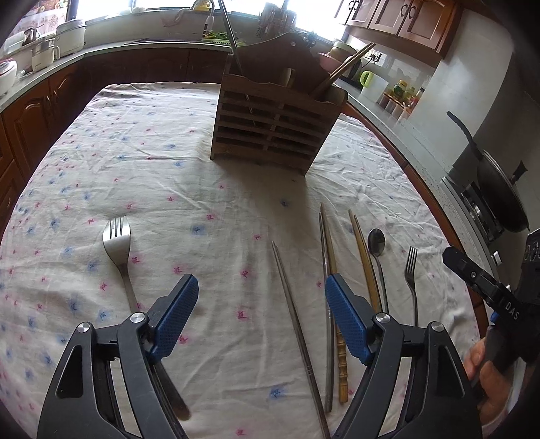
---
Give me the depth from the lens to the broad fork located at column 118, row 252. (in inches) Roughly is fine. 6 inches
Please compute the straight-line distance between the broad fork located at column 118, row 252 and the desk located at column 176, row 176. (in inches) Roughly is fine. 5 inches
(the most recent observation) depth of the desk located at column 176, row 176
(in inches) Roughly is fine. 9 inches
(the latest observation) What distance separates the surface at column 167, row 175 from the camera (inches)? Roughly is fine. 9 inches
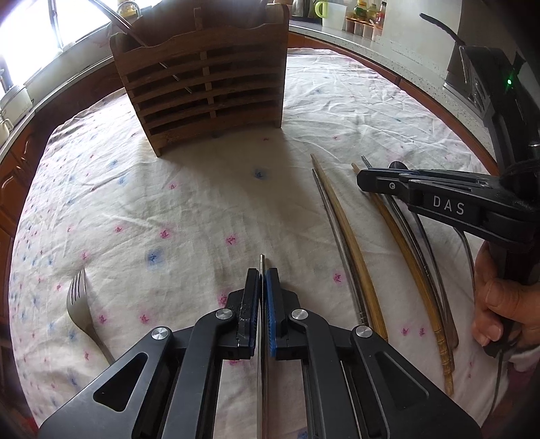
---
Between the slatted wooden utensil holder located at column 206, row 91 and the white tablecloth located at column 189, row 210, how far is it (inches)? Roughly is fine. 4 inches
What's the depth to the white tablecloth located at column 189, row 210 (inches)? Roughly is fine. 6 inches
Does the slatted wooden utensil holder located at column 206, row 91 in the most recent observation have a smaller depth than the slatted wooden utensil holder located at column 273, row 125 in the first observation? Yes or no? yes
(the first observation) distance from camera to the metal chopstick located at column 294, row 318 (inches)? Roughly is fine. 7 inches
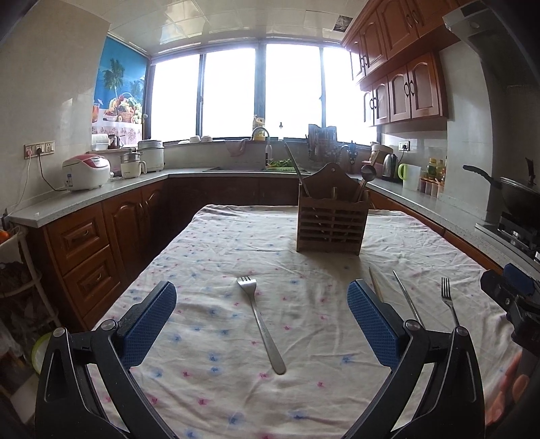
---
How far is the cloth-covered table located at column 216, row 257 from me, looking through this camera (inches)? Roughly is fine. 16 inches
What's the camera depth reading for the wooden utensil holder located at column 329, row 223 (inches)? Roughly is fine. 16 inches
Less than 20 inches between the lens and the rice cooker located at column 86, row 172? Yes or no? no
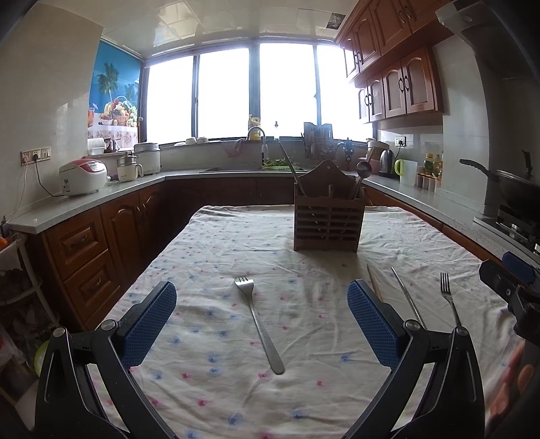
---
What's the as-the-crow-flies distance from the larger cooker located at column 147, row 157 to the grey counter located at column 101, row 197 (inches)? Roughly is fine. 37 inches
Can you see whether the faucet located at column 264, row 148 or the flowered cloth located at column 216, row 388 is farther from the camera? the faucet
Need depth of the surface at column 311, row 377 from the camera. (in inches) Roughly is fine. 6 inches
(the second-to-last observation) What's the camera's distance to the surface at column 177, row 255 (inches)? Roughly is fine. 16 inches
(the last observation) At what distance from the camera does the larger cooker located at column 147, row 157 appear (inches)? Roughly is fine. 64 inches
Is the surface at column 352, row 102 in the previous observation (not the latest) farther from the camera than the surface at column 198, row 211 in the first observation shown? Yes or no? yes
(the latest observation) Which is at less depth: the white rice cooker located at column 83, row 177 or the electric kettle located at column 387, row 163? the white rice cooker
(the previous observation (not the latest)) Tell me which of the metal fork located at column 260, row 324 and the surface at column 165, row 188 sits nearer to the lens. the metal fork located at column 260, row 324
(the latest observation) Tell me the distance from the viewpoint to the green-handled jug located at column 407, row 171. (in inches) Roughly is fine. 41 inches
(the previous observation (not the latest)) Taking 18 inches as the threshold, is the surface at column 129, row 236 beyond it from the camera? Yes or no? yes
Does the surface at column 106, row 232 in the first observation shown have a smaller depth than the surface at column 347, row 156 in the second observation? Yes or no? yes
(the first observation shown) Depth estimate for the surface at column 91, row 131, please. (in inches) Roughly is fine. 9 inches
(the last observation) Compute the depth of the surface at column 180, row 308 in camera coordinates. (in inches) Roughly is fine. 10 inches
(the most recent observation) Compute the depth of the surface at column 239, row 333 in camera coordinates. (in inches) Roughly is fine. 9 inches
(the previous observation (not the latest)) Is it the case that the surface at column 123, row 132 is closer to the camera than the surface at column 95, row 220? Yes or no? no
